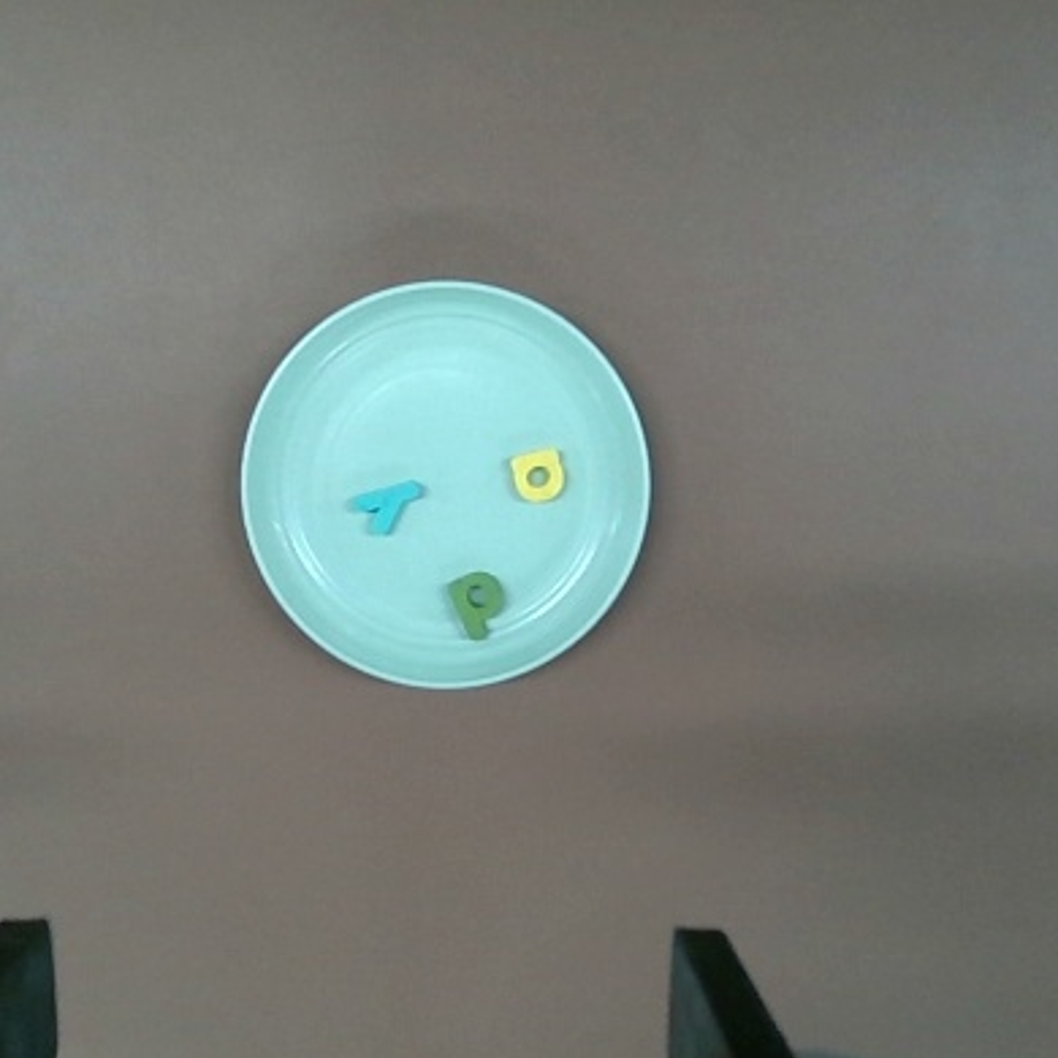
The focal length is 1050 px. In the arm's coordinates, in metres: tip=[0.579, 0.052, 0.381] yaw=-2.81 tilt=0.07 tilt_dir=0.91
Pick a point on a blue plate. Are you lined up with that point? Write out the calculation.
Blue plate: pixel (438, 562)
Going straight down, the gripper lands at: (455, 571)
Gap right in the picture ≈ -0.009 m
Gap up in the picture ≈ 0.005 m
Picture right, in the arm's axes = (cos(yaw), sin(yaw)) = (cos(-2.81), sin(-2.81)) = (-0.946, -0.326)
Picture up, in the arm's axes = (-sin(yaw), cos(yaw)) = (0.326, -0.946)
Move = gap right * picture right + gap up * picture up = -0.009 * (-0.946, -0.326) + 0.005 * (0.326, -0.946) = (0.010, -0.002) m
Target = tip + move = (0.579, 0.052) + (0.010, -0.002) = (0.589, 0.050) m
Length of the move = sqrt(0.010^2 + (-0.002)^2) = 0.010 m
Lined up (within 0.02 m)? 0.010 < 0.02, so yes
